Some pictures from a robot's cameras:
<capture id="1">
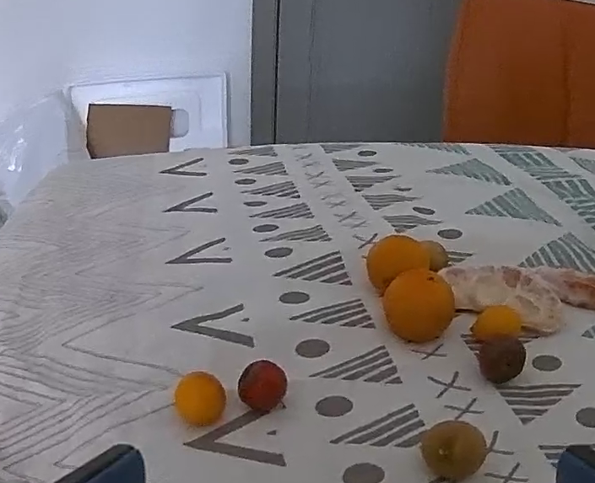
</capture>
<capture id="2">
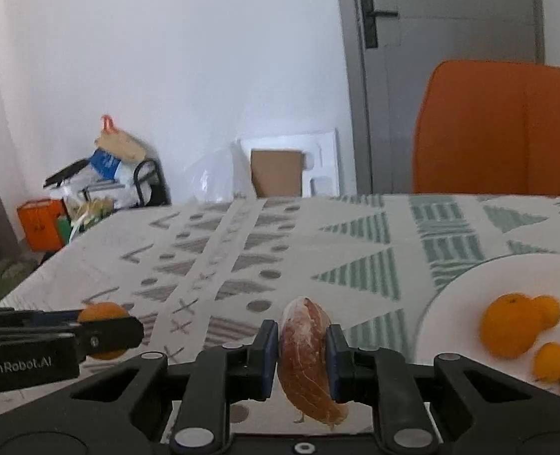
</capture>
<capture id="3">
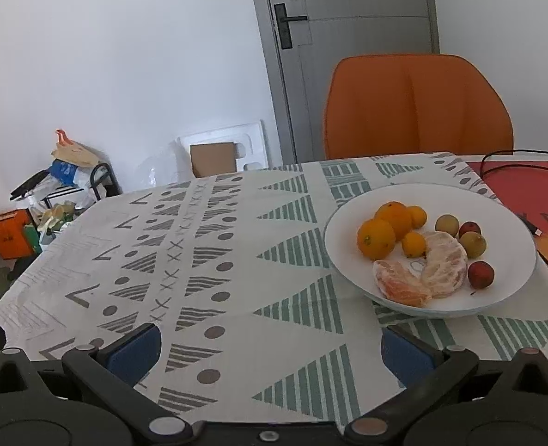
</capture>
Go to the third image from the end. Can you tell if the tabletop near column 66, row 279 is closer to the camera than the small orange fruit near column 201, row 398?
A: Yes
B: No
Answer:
B: No
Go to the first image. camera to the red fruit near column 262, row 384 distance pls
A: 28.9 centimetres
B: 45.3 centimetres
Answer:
A: 28.9 centimetres
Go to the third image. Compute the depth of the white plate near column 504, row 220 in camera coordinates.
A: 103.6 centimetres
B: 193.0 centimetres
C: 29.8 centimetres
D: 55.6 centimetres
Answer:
C: 29.8 centimetres
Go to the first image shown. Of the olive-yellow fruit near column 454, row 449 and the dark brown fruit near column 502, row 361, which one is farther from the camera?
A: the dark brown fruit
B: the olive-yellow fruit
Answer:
A: the dark brown fruit
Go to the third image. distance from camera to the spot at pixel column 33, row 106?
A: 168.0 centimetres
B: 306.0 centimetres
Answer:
A: 168.0 centimetres
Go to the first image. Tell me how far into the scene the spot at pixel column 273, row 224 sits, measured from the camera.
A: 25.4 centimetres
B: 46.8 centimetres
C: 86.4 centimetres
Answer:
B: 46.8 centimetres
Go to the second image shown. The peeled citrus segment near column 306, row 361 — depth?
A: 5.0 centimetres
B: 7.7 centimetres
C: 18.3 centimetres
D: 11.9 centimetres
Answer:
D: 11.9 centimetres
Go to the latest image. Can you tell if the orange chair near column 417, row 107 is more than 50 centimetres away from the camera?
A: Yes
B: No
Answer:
A: Yes
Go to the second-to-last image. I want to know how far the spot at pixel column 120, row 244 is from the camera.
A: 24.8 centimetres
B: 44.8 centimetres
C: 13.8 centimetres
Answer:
B: 44.8 centimetres
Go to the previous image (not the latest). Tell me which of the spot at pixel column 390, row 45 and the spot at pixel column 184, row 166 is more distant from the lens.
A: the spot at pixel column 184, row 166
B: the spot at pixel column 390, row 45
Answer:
A: the spot at pixel column 184, row 166
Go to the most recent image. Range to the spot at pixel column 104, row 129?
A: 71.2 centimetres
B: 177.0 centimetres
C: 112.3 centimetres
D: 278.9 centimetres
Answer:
B: 177.0 centimetres
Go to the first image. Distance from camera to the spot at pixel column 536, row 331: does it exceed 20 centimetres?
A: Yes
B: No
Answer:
A: Yes
